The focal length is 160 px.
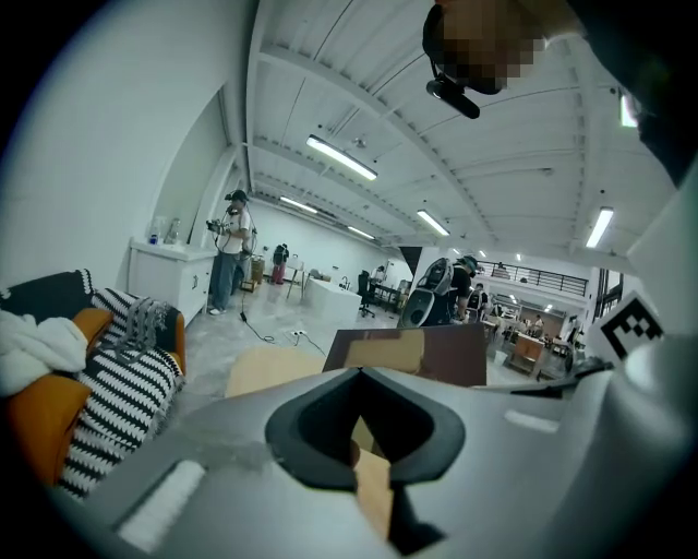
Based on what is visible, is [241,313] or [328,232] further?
[328,232]

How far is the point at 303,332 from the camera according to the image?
2.119 m

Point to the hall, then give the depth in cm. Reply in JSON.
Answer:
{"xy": [231, 258], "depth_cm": 167.4}

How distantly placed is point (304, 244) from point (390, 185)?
9.014 ft

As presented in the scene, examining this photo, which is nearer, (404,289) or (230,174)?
(230,174)

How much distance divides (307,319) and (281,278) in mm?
2162

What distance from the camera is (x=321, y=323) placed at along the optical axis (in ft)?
8.844

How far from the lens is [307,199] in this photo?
4.085 m

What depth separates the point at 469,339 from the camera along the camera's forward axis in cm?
15.7

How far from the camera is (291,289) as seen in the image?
425.4cm

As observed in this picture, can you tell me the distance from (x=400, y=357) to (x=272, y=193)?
527.2cm

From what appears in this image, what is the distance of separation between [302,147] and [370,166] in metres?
1.240

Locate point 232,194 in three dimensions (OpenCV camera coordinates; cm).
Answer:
(-151.8, -109.5, 157.5)

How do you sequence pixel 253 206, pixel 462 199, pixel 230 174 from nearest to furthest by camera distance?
pixel 462 199, pixel 230 174, pixel 253 206

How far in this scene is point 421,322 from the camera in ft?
5.082

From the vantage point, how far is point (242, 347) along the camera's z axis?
1324mm

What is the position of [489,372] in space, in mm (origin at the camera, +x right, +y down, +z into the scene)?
(2295, 1541, 2272)

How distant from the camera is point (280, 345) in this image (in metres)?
1.617
